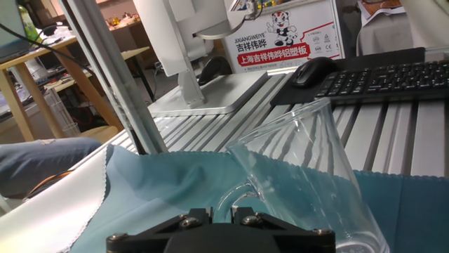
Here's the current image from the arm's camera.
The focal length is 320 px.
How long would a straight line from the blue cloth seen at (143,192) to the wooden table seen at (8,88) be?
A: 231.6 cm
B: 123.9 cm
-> B
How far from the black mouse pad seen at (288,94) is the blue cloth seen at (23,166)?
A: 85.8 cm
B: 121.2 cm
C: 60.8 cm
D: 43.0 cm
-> A
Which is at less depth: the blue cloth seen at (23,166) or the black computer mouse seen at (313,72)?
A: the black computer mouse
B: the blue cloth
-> A
